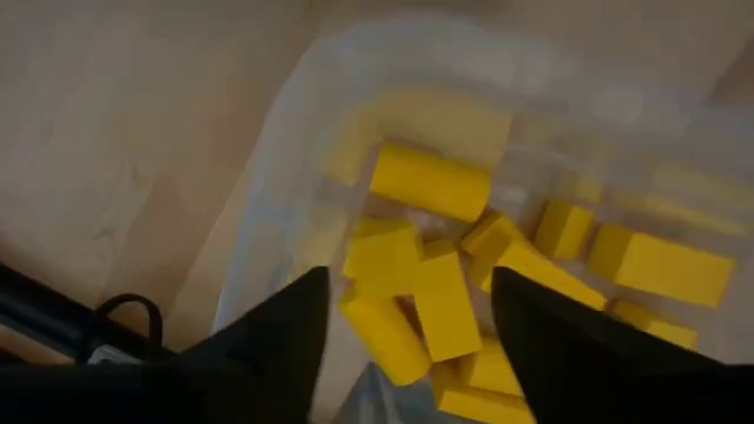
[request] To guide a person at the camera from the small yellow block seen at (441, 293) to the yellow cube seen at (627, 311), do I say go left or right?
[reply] Right
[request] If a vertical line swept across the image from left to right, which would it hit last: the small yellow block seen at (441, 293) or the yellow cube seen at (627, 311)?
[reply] The yellow cube
